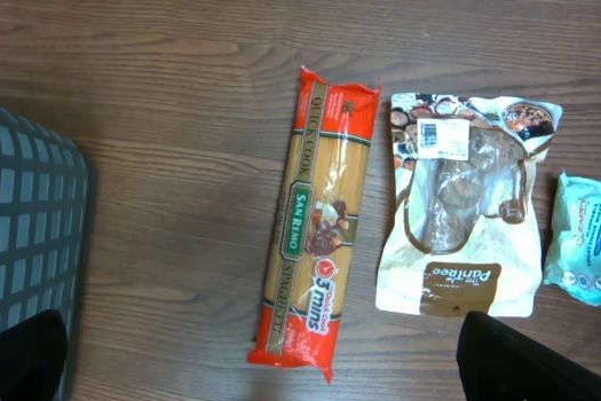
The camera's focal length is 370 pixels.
### Must the end effector translate rightward to align with the red-and-orange spaghetti pack? Reply YES or NO.
YES

### How much lateral travel brings the tool tip in line with the small teal packet? (Unit: centimetres) Leave out the unit. Positive means right.
31.6

### how far do I still have to push forward to be even with the red-and-orange spaghetti pack
(Unit: centimetres) Leave out the unit.
26.0

### From this vantage point, how far off is the small teal packet? (Unit: centimetres) Leave out the unit.
35.5

